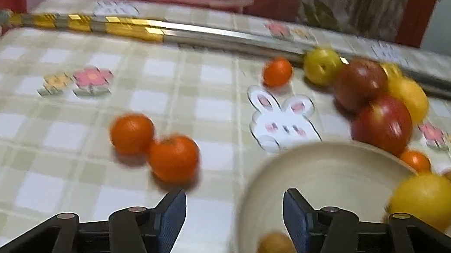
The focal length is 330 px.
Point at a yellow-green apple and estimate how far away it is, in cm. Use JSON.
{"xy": [322, 66], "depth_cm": 37.1}
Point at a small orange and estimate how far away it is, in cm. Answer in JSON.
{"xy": [277, 72], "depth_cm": 35.5}
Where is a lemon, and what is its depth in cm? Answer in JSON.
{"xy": [424, 200], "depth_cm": 20.9}
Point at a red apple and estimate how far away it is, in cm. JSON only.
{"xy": [383, 124], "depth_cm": 27.9}
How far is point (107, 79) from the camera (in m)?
0.331
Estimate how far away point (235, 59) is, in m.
0.406
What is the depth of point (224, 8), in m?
0.714
